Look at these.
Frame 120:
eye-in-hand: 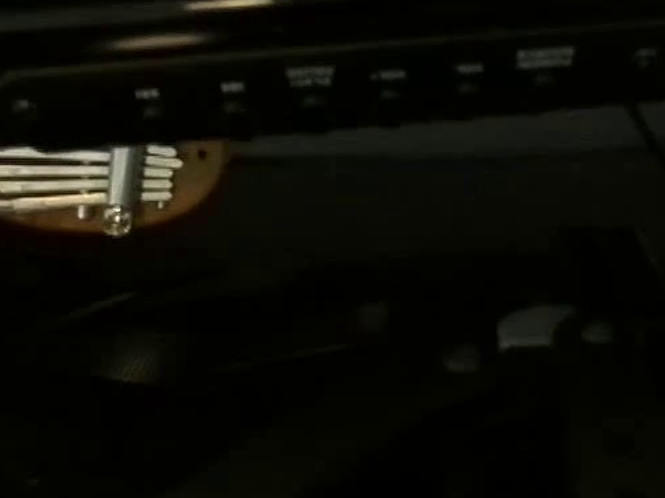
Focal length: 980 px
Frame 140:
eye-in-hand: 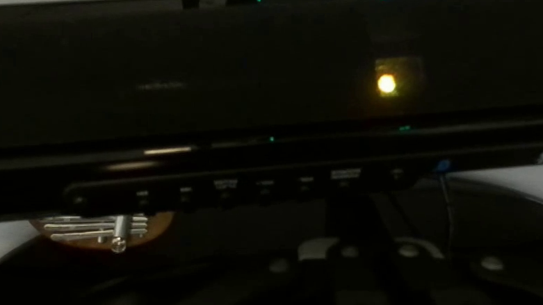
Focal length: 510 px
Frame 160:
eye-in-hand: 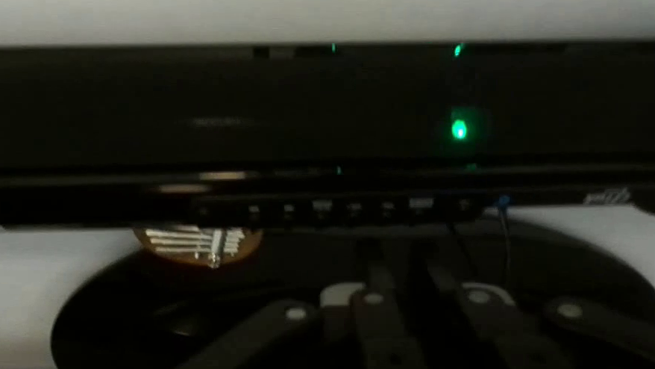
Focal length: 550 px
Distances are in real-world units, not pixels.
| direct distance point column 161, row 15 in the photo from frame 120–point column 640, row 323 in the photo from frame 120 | 3 inches. |
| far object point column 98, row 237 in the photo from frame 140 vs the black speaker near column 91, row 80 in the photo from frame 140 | Point column 98, row 237 in the photo from frame 140. |
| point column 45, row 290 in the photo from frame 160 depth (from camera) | 12 inches. |
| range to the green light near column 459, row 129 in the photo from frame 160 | 9 inches. |
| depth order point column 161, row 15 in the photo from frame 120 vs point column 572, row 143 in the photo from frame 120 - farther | Point column 572, row 143 in the photo from frame 120. |
